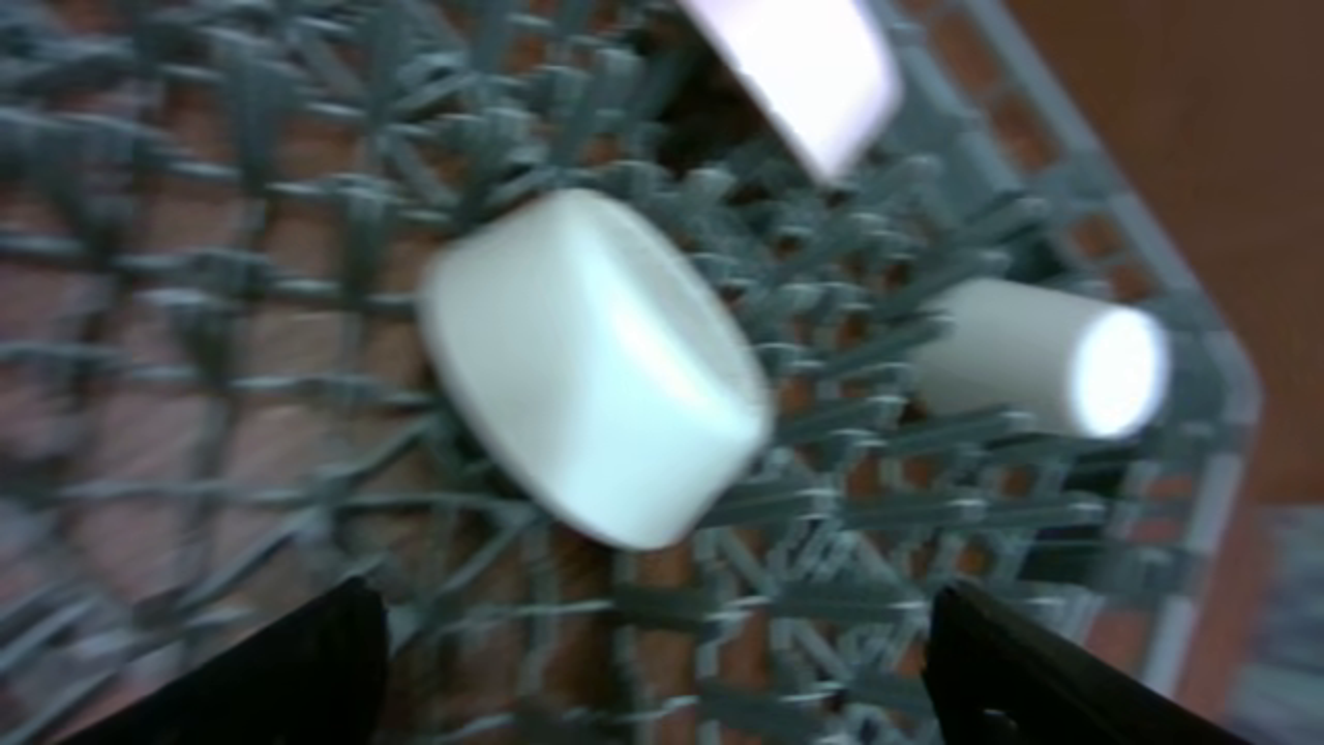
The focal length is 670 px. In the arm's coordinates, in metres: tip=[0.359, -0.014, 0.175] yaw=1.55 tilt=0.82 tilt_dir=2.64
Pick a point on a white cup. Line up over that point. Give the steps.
White cup: pixel (590, 350)
Spot straight below the gripper: (451, 580)
Offset right in the picture: about 0.015 m
Offset up in the picture: about 0.061 m
Picture right, in the arm's axes = (cos(yaw), sin(yaw)) = (cos(1.55), sin(1.55)) = (0.021, 1.000)
Picture up, in the arm's axes = (-sin(yaw), cos(yaw)) = (-1.000, 0.021)
Move = offset right * picture right + offset up * picture up = 0.015 * (0.021, 1.000) + 0.061 * (-1.000, 0.021) = (-0.061, 0.016) m
New position = tip + move = (0.359, -0.014) + (-0.061, 0.016) = (0.298, 0.002) m
Distance to move = sqrt((-0.061)^2 + 0.016^2) = 0.063 m
Lined up before the move (within 0.02 m)? 0.063 >= 0.02, so no
